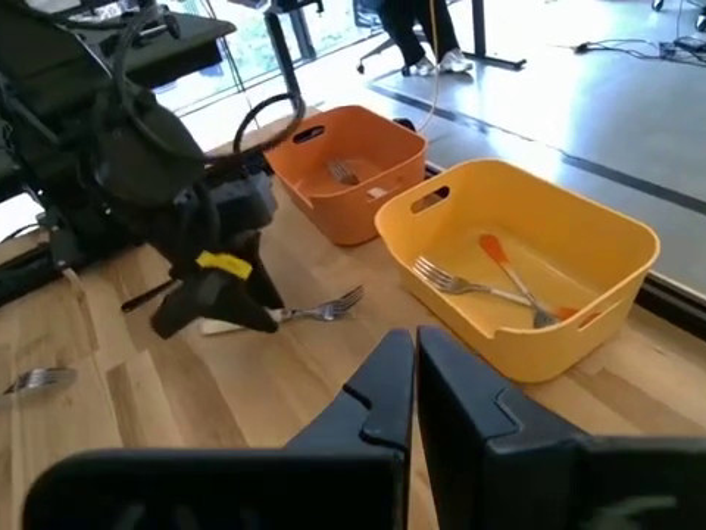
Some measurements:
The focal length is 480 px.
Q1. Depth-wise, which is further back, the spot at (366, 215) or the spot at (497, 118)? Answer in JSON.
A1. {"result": "spot at (497, 118)"}

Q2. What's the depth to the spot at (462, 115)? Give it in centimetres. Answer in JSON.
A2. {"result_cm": 261.9}

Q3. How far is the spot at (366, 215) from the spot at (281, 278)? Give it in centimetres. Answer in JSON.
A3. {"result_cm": 11.5}

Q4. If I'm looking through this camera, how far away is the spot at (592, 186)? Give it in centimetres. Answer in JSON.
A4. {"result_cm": 191.6}

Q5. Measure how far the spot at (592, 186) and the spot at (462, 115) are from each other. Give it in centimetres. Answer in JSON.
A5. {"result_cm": 94.1}

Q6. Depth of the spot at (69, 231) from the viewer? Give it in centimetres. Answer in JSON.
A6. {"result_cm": 64.4}

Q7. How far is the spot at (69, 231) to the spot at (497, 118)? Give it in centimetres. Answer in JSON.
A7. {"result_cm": 229.6}

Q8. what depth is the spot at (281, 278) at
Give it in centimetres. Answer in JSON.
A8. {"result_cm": 52.0}

